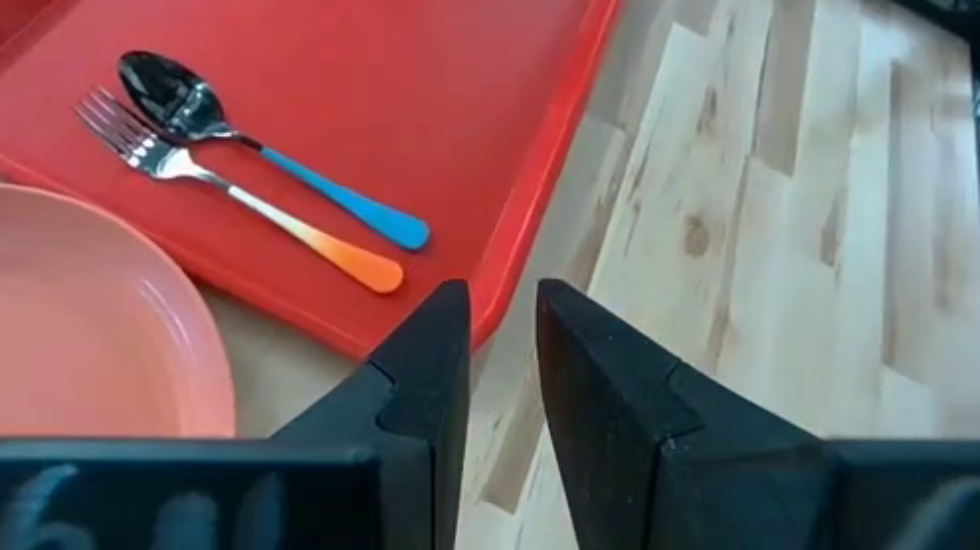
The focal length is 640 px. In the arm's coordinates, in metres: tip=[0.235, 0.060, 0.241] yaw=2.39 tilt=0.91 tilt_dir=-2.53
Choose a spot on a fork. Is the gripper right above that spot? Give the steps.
Fork: pixel (260, 214)
Going straight down, the gripper lands at: (345, 484)
Error right in the image ≈ -0.062 m
Error up in the image ≈ 0.143 m
Image right, in the arm's axes = (cos(yaw), sin(yaw)) = (cos(2.39), sin(2.39)) = (-0.731, 0.683)
Image up, in the arm's axes = (-sin(yaw), cos(yaw)) = (-0.683, -0.731)
Move = error right × image right + error up × image up = -0.062 × (-0.731, 0.683) + 0.143 × (-0.683, -0.731) = (-0.052, -0.147) m
Target = tip + move = (0.235, 0.060) + (-0.052, -0.147) = (0.183, -0.087) m
Distance to move = √((-0.052)² + (-0.147)²) = 0.156 m
Lined up (within 0.02 m)? 0.156 ≥ 0.02, so no
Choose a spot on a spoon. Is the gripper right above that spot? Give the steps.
Spoon: pixel (365, 206)
Going straight down, the gripper lands at: (345, 484)
Error right in the image ≈ -0.003 m
Error up in the image ≈ 0.155 m
Image right, in the arm's axes = (cos(yaw), sin(yaw)) = (cos(2.39), sin(2.39)) = (-0.731, 0.683)
Image up, in the arm's axes = (-sin(yaw), cos(yaw)) = (-0.683, -0.731)
Move = error right × image right + error up × image up = -0.003 × (-0.731, 0.683) + 0.155 × (-0.683, -0.731) = (-0.104, -0.115) m
Target = tip + move = (0.235, 0.060) + (-0.104, -0.115) = (0.131, -0.055) m
Distance to move = √((-0.104)² + (-0.115)²) = 0.155 m
Lined up (within 0.02 m)? 0.155 ≥ 0.02, so no
